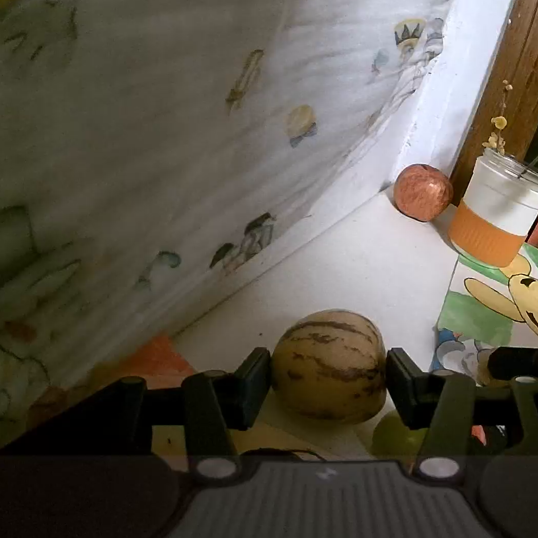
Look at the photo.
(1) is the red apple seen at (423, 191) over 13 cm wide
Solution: No.
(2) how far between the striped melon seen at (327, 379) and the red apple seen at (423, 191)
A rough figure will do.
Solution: 31 cm.
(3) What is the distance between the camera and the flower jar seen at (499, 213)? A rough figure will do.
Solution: 34 cm.
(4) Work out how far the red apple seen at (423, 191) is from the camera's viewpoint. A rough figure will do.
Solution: 39 cm.
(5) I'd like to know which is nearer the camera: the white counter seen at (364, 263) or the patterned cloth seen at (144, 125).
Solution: The patterned cloth.
